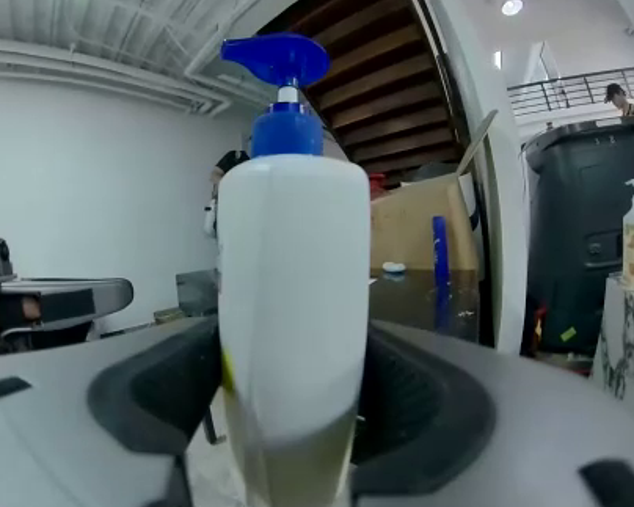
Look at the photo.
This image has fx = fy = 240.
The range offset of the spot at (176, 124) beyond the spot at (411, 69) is 0.61 meters.
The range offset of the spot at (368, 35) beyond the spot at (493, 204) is 0.52 meters.
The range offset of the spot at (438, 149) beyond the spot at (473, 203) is 1.02 meters.
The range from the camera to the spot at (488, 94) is 0.73 meters.
